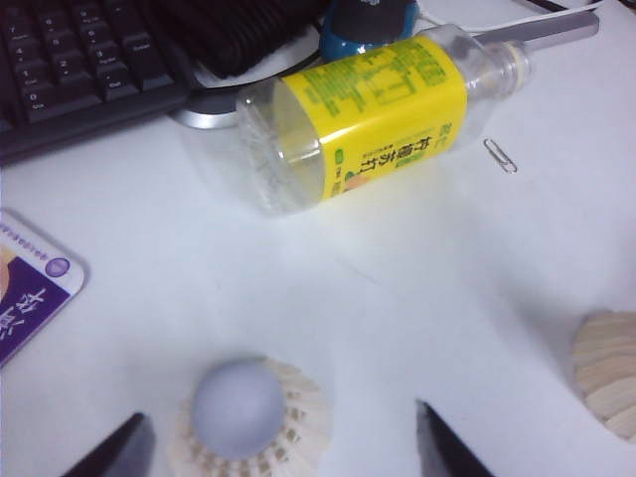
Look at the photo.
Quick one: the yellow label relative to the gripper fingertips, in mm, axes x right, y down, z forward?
(37, -100, 118)

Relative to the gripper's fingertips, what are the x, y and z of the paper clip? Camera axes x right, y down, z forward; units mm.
(117, -89, 184)

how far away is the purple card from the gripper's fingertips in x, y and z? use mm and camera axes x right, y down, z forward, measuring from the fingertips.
(-123, -20, 116)

